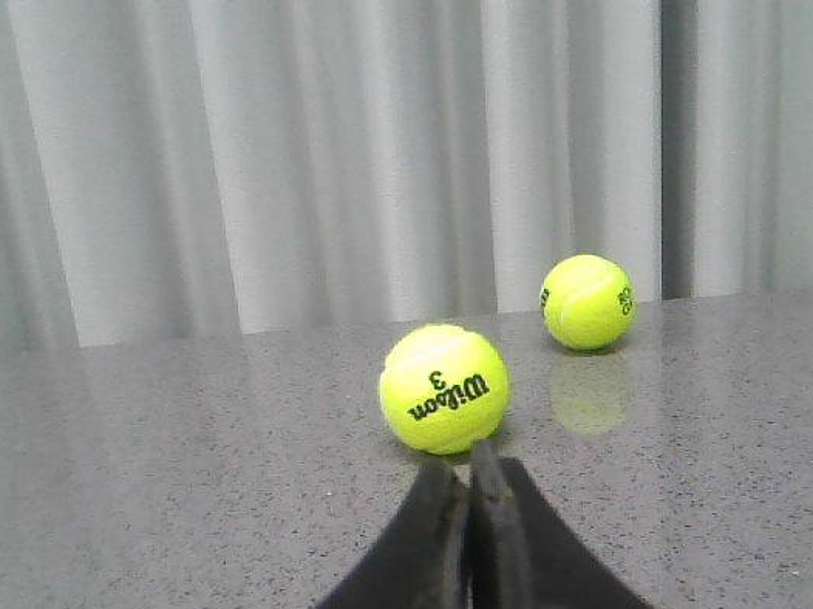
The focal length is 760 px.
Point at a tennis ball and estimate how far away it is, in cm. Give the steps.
Pixel: (442, 379)
Opposite edges: (379, 389), (509, 389)
Span in the image = 509 - 379 = 130 px
Actual span: about 6.7 cm
Depth = focal length * actual span / span in the image = 760 * 6.7 / 130 = 39.2 cm
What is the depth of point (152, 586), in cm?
30.8
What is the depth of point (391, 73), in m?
0.606
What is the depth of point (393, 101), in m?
0.613
